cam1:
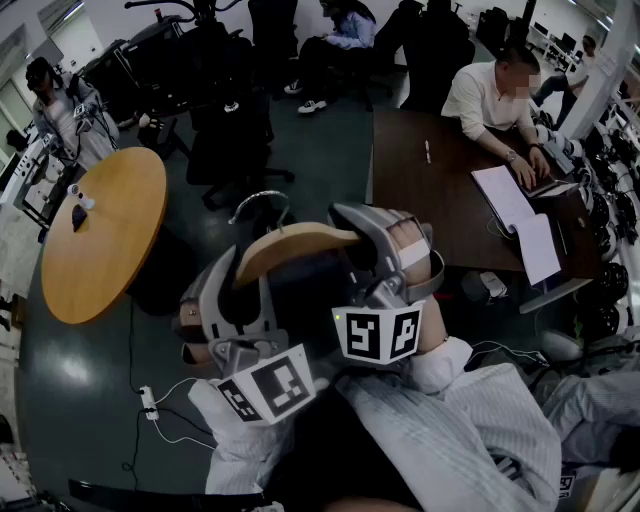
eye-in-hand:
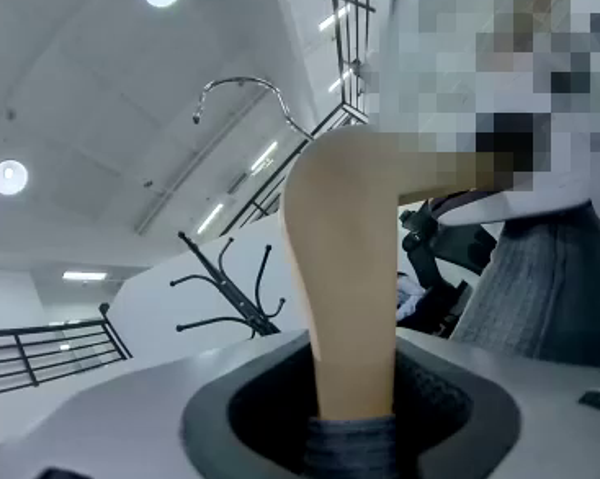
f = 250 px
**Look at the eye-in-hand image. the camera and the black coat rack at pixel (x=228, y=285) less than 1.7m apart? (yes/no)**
yes

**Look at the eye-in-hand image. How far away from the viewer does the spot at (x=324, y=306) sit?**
0.093m

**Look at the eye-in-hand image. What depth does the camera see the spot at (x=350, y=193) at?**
0.098m

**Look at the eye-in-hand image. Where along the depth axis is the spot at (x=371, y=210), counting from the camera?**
0.097m

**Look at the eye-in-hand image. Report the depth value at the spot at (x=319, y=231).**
0.097m

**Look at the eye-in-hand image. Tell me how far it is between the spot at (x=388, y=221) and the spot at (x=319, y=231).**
0.029m

